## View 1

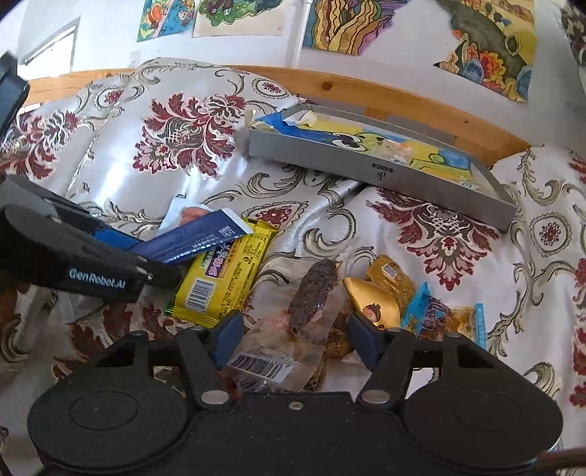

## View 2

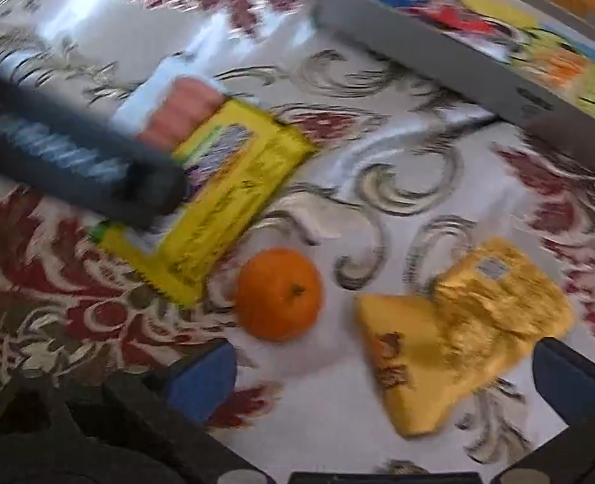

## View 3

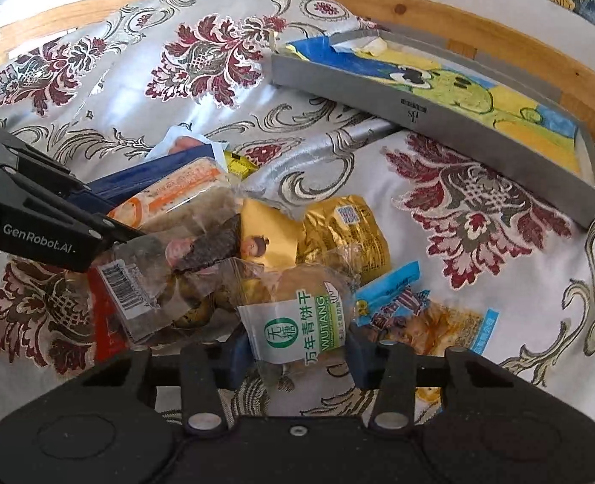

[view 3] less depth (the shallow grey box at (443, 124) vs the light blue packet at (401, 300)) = The light blue packet
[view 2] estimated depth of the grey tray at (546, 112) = 26.2cm
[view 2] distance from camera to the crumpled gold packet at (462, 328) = 19.6cm
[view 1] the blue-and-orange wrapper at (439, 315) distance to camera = 19.6cm
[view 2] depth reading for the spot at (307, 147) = 24.8cm
